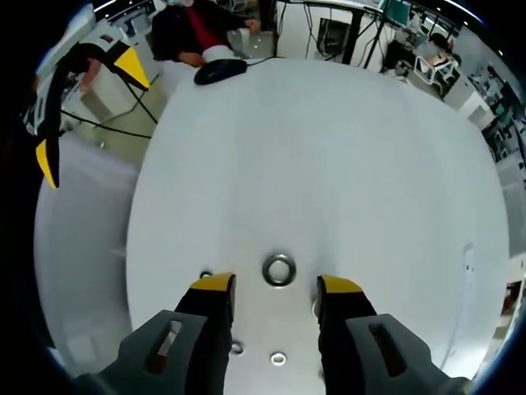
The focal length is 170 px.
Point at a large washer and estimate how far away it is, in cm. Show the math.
Location: (279, 268)
Endpoints: (262, 272), (295, 266)
Size in pixels = sqrt((295 - 262)^2 + (272 - 266)^2) = 34 px
Actual size: about 3.4 cm
Distance = focal length * actual size / size in pixels = 170 * 3.4 / 34 = 17.0 cm
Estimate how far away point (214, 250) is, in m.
0.18
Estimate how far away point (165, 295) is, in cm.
16.3
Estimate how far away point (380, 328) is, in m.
0.04
